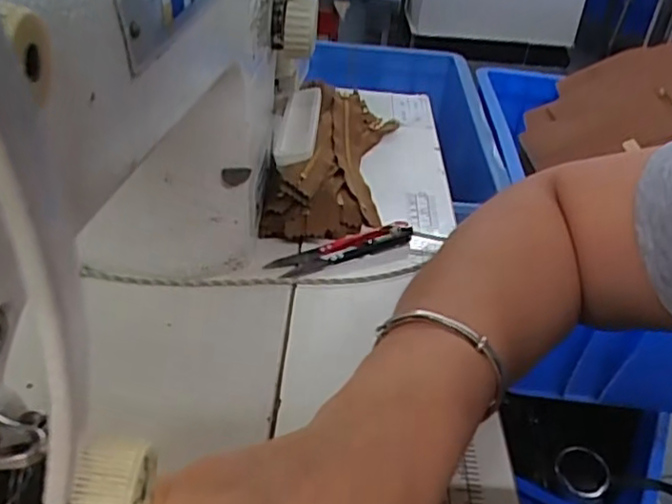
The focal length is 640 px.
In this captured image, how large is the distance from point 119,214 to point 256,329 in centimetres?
9.9

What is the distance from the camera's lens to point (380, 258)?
16.63 inches

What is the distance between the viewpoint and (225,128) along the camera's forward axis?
1.111 ft

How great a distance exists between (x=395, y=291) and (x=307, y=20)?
0.565 feet

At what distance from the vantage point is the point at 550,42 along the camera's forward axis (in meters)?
2.54

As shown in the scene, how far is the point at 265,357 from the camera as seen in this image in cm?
34.2

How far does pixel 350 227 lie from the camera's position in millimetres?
440

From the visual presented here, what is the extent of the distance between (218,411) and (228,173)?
13.0 centimetres

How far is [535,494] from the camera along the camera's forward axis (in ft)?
2.52

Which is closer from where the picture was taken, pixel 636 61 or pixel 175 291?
pixel 175 291

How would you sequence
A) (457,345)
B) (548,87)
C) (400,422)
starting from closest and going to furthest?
(400,422) → (457,345) → (548,87)

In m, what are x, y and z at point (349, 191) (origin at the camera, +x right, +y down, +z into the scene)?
(0.010, -0.044, 0.466)

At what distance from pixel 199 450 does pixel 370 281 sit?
0.15 metres

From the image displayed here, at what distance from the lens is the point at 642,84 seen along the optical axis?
2.736 ft

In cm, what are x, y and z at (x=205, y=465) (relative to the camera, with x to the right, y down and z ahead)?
(-4.6, 7.5, 22.7)

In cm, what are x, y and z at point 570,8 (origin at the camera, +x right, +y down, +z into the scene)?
(88.4, -92.0, 241.8)

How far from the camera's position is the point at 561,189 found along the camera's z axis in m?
0.36

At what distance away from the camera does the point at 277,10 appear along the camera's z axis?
0.40m

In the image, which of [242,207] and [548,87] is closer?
[242,207]

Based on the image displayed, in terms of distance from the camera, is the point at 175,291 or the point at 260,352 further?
the point at 175,291

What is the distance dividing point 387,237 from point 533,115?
1.705 ft

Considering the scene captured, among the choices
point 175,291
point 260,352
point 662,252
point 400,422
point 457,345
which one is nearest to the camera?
point 400,422

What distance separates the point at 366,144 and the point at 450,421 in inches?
13.73
